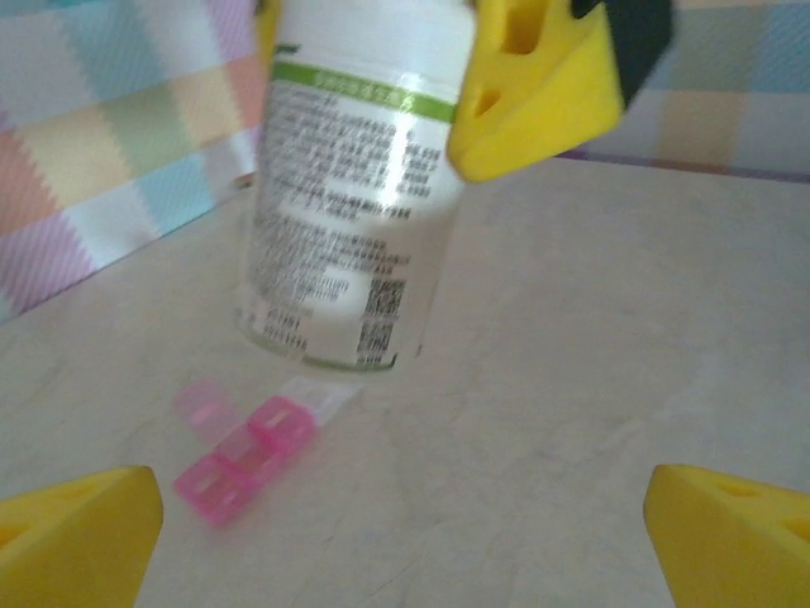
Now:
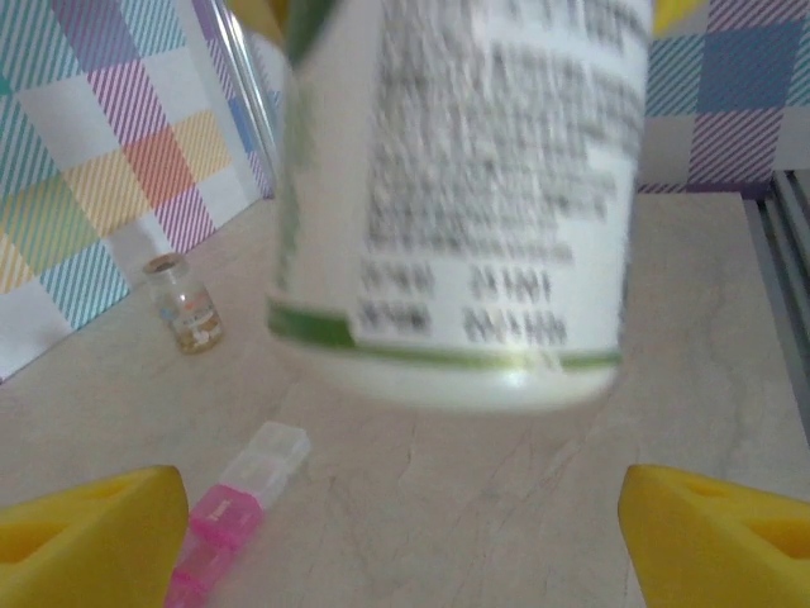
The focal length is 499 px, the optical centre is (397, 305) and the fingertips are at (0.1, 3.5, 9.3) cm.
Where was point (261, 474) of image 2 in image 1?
[317, 395]
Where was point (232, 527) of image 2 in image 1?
[287, 436]
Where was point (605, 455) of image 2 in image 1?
[672, 436]
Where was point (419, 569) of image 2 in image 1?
[460, 510]
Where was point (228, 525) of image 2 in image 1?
[283, 433]
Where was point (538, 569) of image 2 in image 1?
[581, 534]
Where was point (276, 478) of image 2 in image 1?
[332, 401]
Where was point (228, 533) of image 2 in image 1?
[283, 440]
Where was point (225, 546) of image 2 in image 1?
[279, 451]
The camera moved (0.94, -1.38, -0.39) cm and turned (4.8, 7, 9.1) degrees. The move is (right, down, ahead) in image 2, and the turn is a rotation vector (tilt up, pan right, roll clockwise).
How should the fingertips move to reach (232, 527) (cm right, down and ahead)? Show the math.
Match in image 1: (287, 436)
Lens distortion: small, but the point shifts too little to triangulate reliably
Estimated depth ≈ 30.0 cm
Right of the camera ≈ -10.1 cm
Down from the camera ≈ 13.5 cm
Offset = (right, down, depth) − fingertips = (-10.1, 13.5, 30.0) − (0.1, 3.5, 9.3) = (-10.2, 10.0, 20.7) cm
Between the fingers? no
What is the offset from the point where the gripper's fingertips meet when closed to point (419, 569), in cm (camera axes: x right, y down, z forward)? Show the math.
Match in image 1: (460, 510)
Lens distortion: small, but the point shifts too little to triangulate reliably
Estimated depth ≈ 27.9 cm
Right of the camera = (x − centre x) × depth ÷ focal length = (419 − 397) × 27.9 ÷ 499 = 1.2 cm
Down from the camera = (y − centre y) × depth ÷ focal length = (569 − 305) × 27.9 ÷ 499 = 14.8 cm
Offset = (right, down, depth) − fingertips = (1.2, 14.8, 27.9) − (0.1, 3.5, 9.3) = (1.1, 11.3, 18.6) cm
Between the fingers? no
